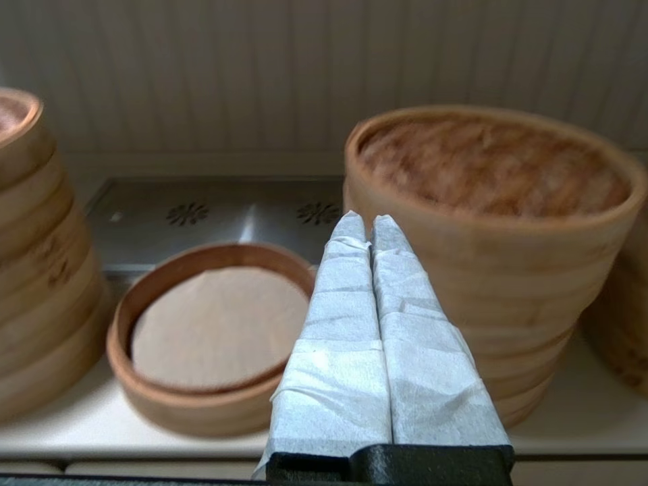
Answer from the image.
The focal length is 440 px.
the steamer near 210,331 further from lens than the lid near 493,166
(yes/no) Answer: Yes
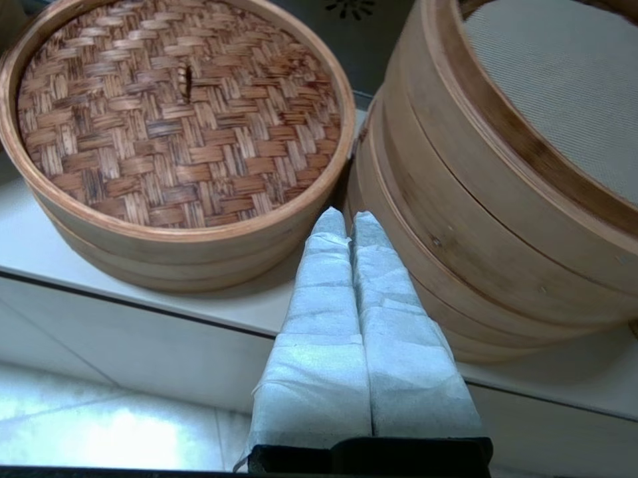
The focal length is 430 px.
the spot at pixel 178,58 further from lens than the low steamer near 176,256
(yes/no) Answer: Yes
